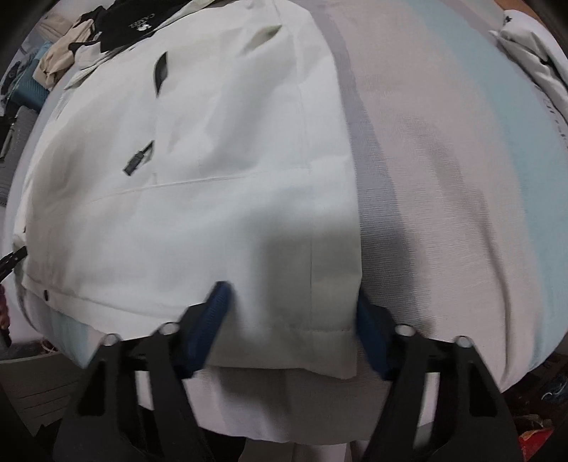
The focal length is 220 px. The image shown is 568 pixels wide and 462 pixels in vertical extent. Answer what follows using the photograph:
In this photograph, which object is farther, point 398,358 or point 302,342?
point 302,342

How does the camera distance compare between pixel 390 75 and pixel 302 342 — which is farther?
pixel 390 75

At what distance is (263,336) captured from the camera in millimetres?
113

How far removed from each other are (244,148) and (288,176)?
3.6cm

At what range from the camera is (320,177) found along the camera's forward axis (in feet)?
0.386

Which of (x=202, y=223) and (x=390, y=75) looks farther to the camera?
(x=390, y=75)

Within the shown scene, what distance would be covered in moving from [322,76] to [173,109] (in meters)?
0.119

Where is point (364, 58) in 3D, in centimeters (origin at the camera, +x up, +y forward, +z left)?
(16.5, 15.3, -7.0)

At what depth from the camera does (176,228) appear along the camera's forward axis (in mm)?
124

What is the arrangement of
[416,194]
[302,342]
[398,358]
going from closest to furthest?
[398,358], [302,342], [416,194]

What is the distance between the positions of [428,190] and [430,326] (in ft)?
0.305

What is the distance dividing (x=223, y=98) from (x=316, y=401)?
0.219m

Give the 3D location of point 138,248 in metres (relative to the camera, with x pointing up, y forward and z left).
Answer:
(-0.012, 0.127, 0.107)

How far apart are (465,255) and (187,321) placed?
0.569ft

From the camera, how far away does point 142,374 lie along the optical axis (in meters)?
0.127

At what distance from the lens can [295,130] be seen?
125 millimetres

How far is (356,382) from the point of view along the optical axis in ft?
0.369

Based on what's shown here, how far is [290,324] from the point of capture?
4.34 inches

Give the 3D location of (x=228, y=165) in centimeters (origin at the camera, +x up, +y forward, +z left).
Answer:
(4.1, 12.8, 3.8)

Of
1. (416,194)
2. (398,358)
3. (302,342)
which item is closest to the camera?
(398,358)

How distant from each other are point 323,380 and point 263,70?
217 mm

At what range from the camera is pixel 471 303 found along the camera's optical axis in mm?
112

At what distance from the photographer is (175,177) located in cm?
12.9
